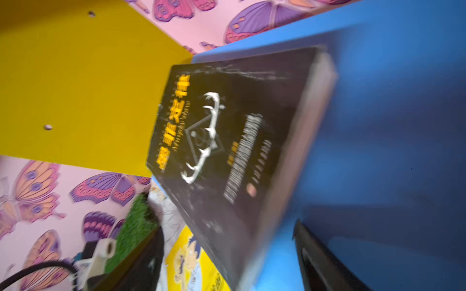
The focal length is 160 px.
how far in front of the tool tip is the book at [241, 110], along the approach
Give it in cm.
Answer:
6.5
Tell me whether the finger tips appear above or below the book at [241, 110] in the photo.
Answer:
below
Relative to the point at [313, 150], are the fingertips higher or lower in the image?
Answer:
lower
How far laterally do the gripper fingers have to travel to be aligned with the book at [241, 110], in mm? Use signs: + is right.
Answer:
12
